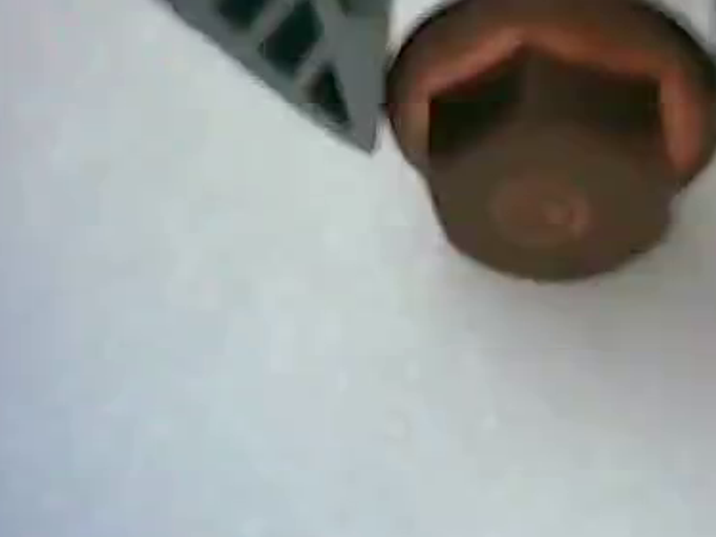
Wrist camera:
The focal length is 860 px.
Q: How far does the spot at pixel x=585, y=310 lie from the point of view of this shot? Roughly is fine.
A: About 15 cm.
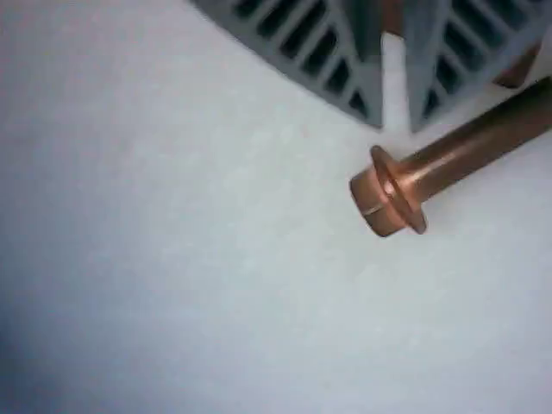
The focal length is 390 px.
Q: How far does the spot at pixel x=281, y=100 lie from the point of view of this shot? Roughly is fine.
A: About 22 cm.
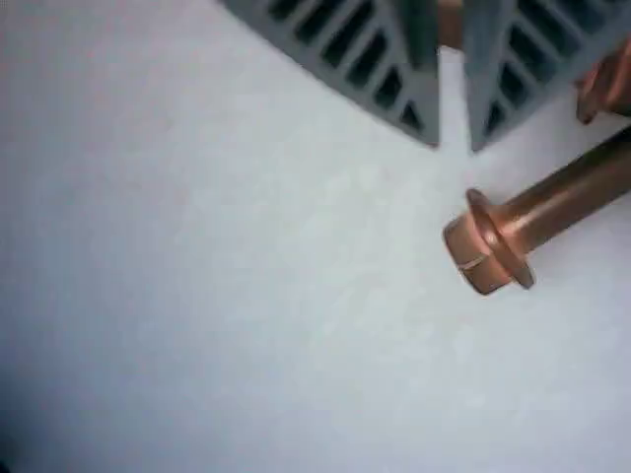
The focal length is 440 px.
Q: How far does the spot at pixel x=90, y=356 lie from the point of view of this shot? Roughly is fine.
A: About 17 cm.
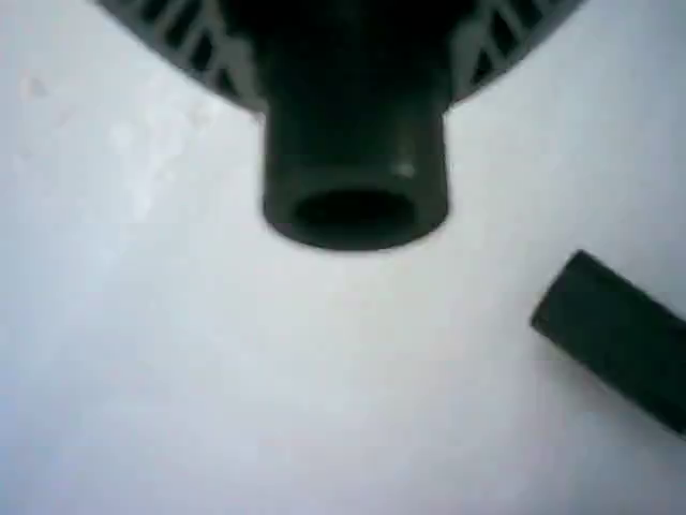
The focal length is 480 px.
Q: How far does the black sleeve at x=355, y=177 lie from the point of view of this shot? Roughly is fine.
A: About 5 cm.
